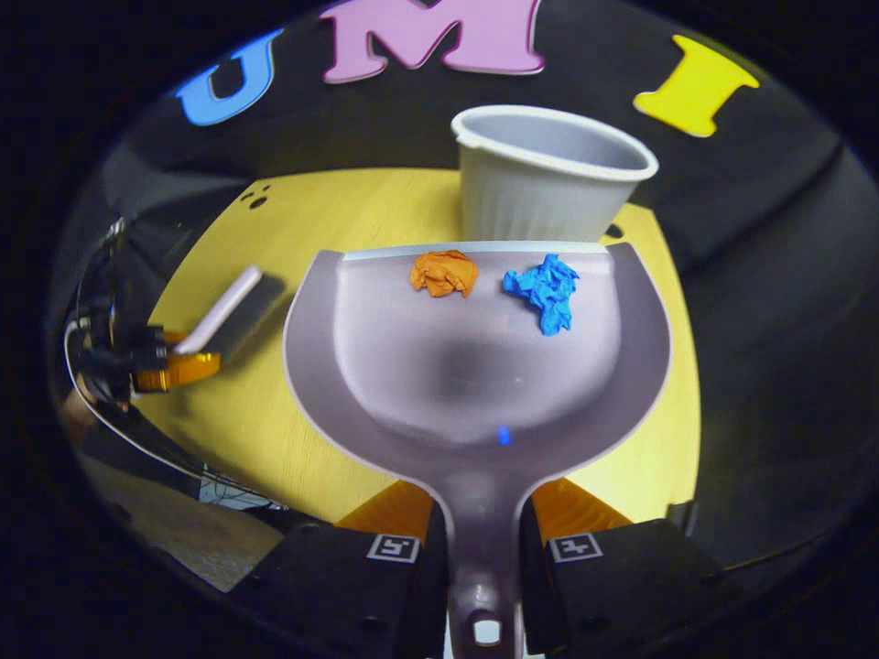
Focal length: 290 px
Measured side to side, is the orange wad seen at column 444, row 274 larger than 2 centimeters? Yes.
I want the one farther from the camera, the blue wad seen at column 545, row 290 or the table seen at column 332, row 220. table
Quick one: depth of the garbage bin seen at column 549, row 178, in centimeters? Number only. 19.8
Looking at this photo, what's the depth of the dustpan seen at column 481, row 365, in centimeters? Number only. 17.3
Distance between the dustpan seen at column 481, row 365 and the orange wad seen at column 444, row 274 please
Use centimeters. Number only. 6.9
